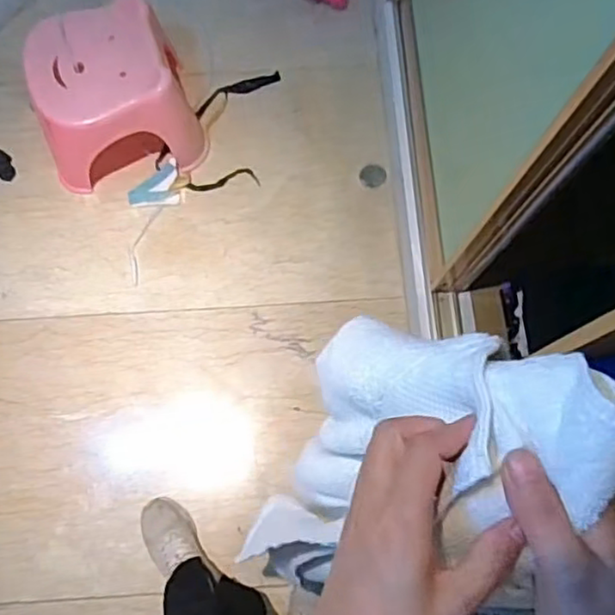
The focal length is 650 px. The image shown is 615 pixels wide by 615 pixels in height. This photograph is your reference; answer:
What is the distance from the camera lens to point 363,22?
62.66 inches

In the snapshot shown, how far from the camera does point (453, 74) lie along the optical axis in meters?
1.250

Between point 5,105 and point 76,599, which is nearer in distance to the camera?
point 76,599

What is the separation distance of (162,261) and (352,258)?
412 mm

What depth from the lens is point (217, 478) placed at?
130.7 cm

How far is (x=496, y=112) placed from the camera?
1132 millimetres

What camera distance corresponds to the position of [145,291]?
1.401 m

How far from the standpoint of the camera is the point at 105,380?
4.364ft

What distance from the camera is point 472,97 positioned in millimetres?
1197

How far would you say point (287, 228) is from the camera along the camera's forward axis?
4.664 ft

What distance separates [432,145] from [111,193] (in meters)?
0.688

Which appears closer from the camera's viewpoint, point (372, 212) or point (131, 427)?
point (131, 427)

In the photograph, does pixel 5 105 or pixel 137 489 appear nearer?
pixel 137 489

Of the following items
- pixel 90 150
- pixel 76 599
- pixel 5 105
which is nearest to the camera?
pixel 76 599

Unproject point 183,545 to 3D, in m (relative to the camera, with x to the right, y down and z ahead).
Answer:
(-0.230, 0.442, 1.181)

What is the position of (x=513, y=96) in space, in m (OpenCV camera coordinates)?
(0.329, -0.336, 1.091)

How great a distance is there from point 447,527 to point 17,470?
1154 mm

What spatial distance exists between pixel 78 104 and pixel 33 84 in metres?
0.089

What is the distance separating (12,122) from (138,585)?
3.492 ft

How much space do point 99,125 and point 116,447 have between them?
654 millimetres

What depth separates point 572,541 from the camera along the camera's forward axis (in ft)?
0.854

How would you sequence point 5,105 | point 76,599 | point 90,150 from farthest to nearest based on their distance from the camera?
point 5,105
point 90,150
point 76,599

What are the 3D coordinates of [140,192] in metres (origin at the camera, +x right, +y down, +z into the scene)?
(-0.370, -0.253, 1.443)
